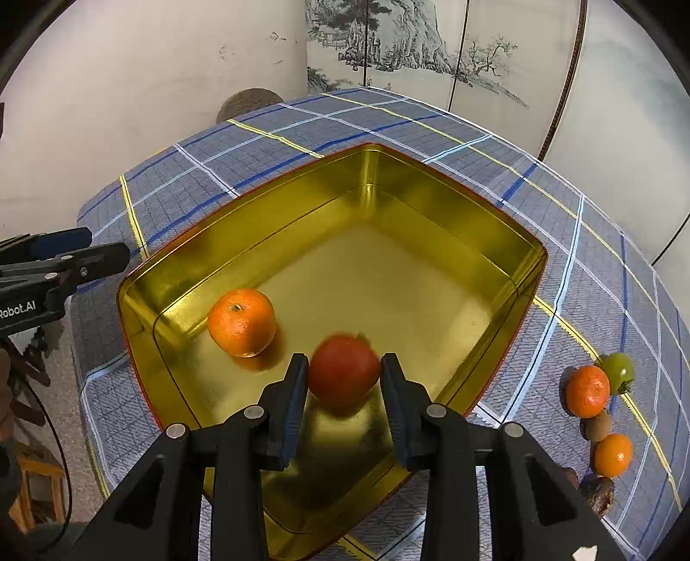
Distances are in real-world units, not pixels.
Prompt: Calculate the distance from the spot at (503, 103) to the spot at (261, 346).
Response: About 38.5 inches.

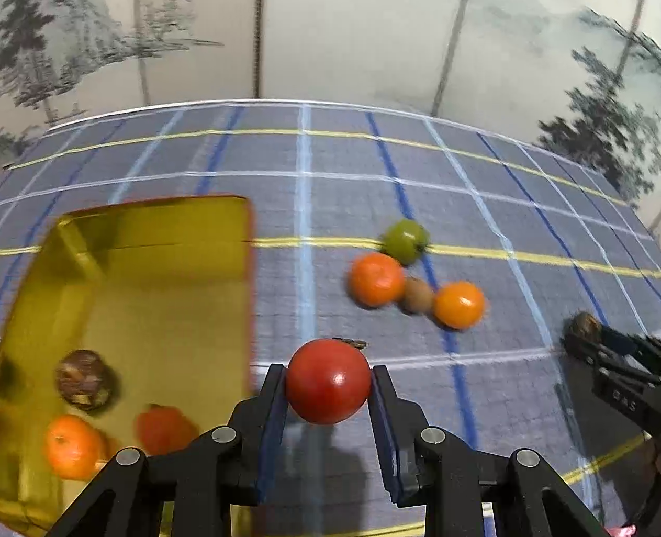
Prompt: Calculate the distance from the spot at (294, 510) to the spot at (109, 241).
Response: About 9.8 inches.

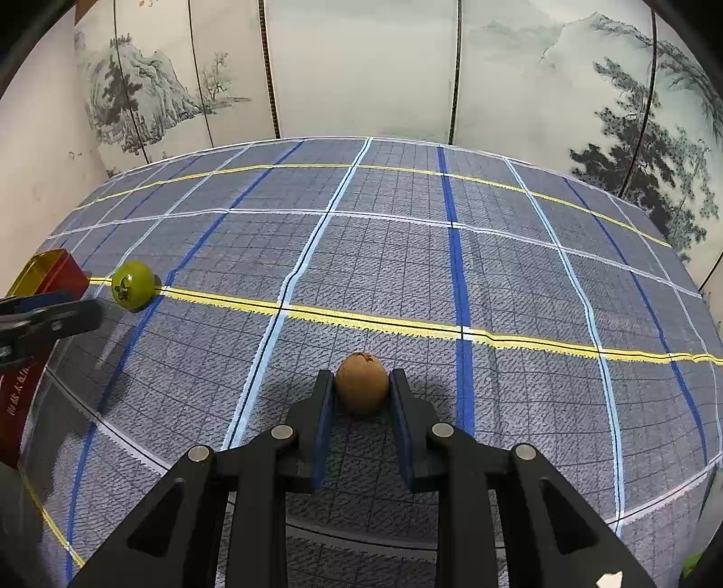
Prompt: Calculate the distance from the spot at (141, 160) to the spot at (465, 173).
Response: About 63.1 inches.

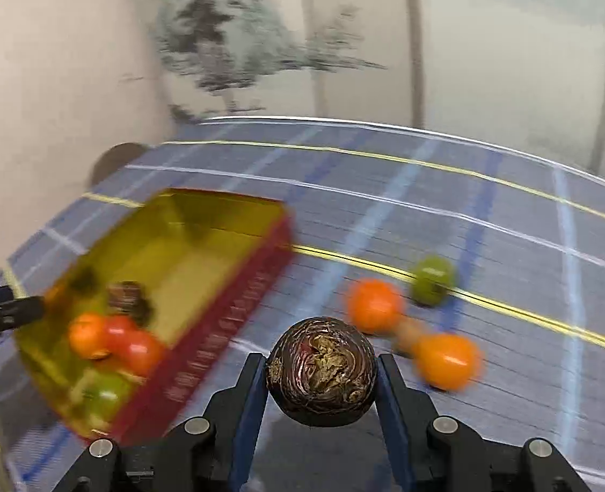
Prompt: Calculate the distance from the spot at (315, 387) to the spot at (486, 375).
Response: About 5.6 inches.

